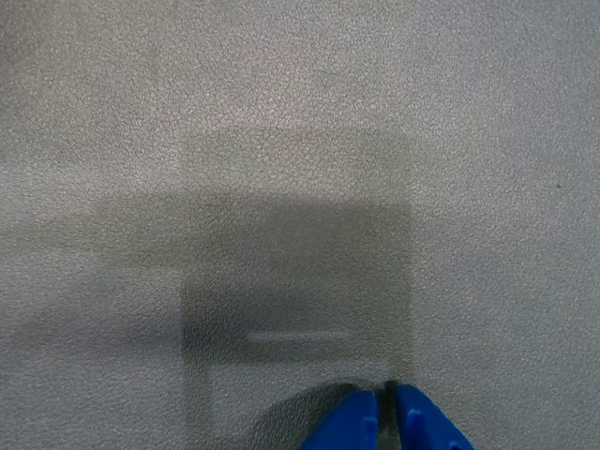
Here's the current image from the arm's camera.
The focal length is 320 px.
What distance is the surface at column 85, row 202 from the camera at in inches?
Approximately 3.4 inches

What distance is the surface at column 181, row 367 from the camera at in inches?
Approximately 3.5 inches

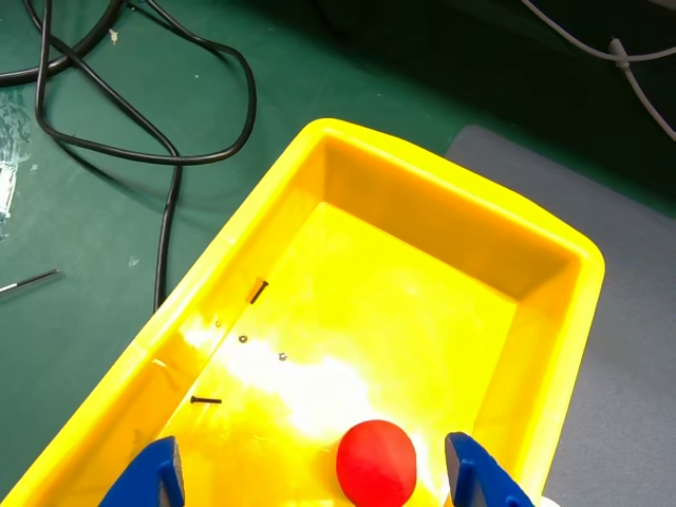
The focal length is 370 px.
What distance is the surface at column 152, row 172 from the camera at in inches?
Approximately 9.4 inches

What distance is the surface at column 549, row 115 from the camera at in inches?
Approximately 10.4 inches

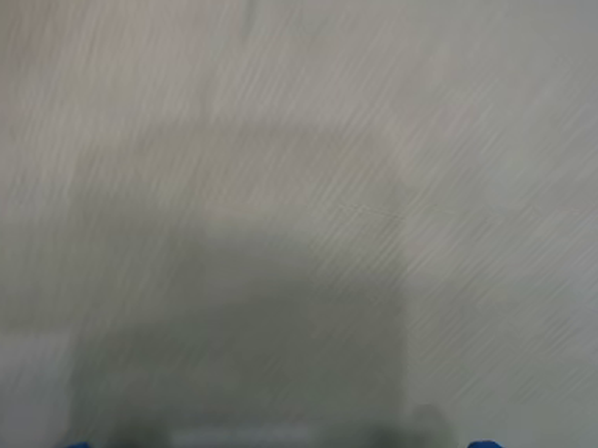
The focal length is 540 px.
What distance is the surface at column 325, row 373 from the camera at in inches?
Approximately 4.4 inches

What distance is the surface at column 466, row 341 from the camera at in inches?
Approximately 4.5 inches

